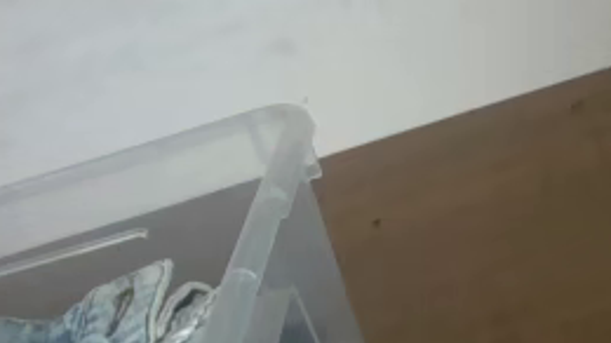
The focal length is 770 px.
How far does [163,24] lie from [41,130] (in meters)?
0.14

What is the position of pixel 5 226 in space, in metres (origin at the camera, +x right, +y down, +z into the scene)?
(-0.138, 0.026, 0.391)

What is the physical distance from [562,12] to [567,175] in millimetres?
173

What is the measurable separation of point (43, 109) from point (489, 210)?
37.3cm

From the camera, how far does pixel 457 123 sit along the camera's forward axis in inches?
24.03

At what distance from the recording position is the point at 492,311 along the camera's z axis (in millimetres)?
386

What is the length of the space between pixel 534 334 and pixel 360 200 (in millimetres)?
215

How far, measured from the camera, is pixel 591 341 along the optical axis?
13.28 inches

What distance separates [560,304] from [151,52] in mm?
387

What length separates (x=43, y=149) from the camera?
669 millimetres

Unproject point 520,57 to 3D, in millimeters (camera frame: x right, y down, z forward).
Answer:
(175, -93, 603)

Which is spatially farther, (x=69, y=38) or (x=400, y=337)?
(x=69, y=38)

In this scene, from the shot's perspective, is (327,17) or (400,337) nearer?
(400,337)

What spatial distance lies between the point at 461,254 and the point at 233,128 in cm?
16.6

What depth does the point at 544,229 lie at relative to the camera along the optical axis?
43.2cm

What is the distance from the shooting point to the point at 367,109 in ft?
2.08

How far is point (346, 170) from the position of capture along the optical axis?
610 millimetres

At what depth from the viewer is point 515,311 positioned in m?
0.38

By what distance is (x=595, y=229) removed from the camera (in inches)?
16.20

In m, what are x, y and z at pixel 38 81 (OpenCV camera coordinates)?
(-0.201, -0.070, 0.642)
